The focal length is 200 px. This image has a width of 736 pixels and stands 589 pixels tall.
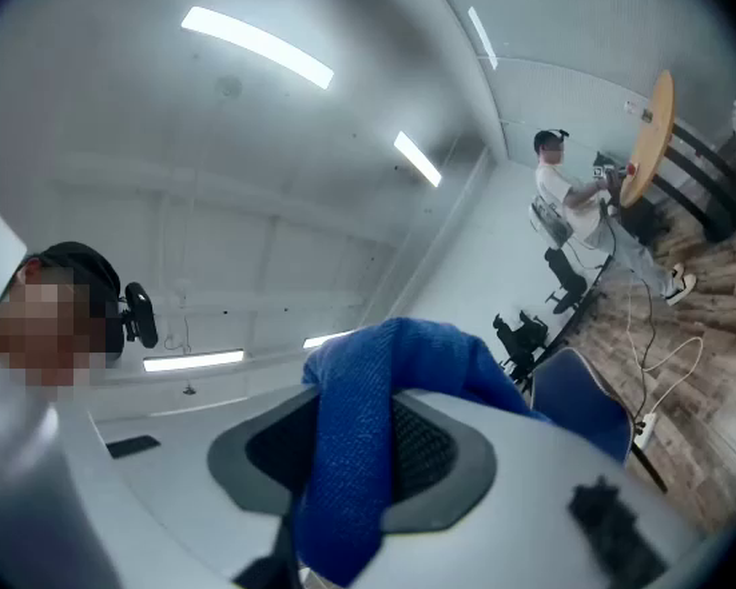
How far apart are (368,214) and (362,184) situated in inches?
23.22

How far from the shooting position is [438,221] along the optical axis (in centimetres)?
402.9

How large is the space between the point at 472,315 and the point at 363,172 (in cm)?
328.2

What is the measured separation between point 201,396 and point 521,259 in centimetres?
659.8

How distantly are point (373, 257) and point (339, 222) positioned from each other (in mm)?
1296

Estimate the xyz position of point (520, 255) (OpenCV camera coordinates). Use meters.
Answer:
(2.722, -0.665, 3.084)

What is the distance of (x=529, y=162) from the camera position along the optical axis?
2.506 m

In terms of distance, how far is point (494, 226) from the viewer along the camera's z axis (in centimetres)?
339.1

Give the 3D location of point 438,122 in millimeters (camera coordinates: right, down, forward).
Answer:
(1350, -3162, 2900)

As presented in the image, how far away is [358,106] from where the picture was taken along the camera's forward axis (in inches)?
83.59

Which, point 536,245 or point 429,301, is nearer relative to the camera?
point 536,245

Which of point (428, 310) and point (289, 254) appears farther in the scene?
point (428, 310)

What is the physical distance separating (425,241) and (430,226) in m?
0.344

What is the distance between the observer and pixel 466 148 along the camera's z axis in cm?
337.3

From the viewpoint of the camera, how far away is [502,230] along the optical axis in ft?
10.764

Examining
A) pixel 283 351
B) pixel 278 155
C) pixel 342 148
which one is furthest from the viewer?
pixel 283 351

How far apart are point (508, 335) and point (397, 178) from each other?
329.6 cm

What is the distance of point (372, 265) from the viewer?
4.476 m

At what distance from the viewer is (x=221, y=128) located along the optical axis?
57.90 inches

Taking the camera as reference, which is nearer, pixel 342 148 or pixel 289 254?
pixel 342 148

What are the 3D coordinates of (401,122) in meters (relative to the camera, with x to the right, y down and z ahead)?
(0.573, -2.779, 2.611)

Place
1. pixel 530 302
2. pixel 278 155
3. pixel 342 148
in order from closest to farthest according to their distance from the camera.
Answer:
1. pixel 278 155
2. pixel 342 148
3. pixel 530 302

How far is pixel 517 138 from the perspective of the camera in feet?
7.032
